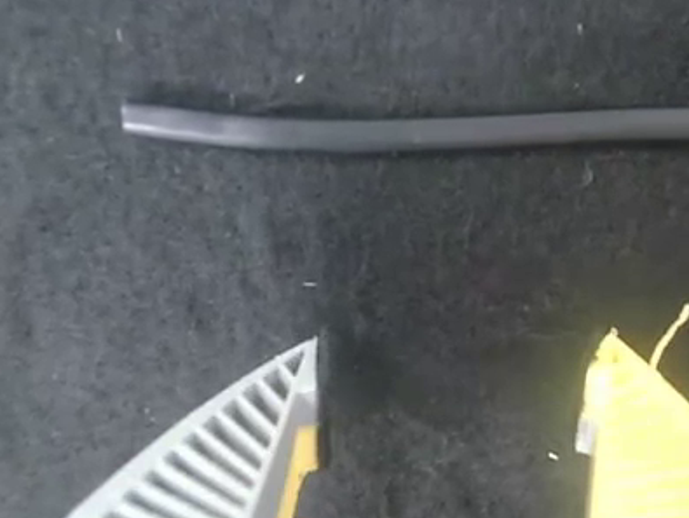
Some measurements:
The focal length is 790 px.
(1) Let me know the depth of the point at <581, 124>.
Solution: 11.8 cm
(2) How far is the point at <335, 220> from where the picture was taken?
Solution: 12.4 cm
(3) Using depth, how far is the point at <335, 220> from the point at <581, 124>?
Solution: 4.0 cm
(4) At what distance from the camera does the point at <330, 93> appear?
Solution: 12.0 cm
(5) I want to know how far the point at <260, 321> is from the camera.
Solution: 12.7 cm
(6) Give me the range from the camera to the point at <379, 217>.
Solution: 12.3 cm
